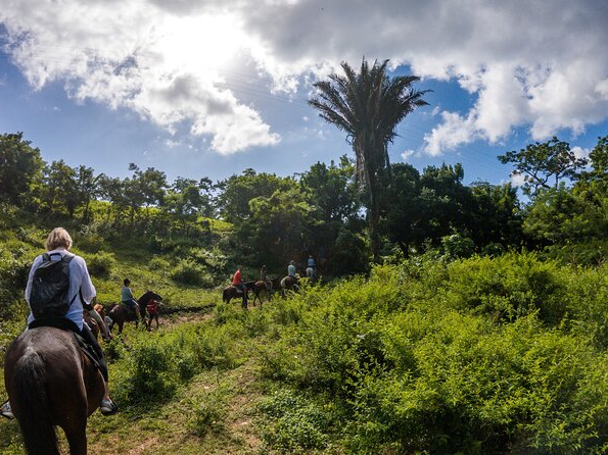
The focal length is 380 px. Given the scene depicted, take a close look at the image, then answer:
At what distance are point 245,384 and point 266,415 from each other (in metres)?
1.26

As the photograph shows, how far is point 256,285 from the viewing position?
17966 mm

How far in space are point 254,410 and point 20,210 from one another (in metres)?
25.8

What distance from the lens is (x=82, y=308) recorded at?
430 cm

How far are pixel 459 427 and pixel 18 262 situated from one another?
585 inches

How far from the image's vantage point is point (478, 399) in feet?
13.2

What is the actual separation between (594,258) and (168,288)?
18.1m

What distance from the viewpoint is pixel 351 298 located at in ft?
25.7

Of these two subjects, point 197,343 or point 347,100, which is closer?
point 197,343

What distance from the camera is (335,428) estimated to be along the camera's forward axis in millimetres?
5055

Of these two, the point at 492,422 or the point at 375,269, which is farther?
the point at 375,269

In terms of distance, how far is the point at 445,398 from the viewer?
13.0 ft

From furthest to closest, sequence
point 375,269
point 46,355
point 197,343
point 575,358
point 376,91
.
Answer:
point 376,91 > point 375,269 > point 197,343 > point 575,358 > point 46,355

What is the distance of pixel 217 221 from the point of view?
124ft

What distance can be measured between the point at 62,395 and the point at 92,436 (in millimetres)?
2788

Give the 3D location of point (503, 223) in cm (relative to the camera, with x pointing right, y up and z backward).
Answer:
(1122, 20, -2158)

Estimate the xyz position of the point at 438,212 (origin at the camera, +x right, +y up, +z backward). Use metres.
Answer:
(7.57, 0.83, -21.44)

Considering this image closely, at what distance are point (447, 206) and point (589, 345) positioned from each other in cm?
1596

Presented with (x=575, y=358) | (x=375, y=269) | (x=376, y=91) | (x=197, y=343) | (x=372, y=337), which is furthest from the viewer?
(x=376, y=91)

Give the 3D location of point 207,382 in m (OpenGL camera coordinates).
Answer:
(-1.81, -2.92, -7.14)

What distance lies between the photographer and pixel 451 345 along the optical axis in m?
4.87

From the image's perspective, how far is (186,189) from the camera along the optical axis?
29650mm

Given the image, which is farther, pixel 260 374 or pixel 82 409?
pixel 260 374
